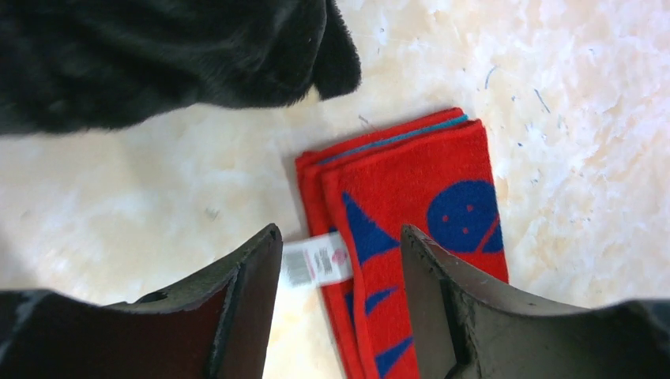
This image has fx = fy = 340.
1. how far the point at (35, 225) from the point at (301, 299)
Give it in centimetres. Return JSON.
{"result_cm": 14.0}
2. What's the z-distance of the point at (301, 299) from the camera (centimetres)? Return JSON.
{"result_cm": 21.1}
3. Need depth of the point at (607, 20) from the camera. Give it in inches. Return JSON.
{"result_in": 10.7}
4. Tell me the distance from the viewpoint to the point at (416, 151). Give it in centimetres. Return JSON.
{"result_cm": 21.3}
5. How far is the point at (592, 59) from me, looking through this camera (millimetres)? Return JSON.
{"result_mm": 271}
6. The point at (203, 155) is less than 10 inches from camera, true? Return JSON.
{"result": true}
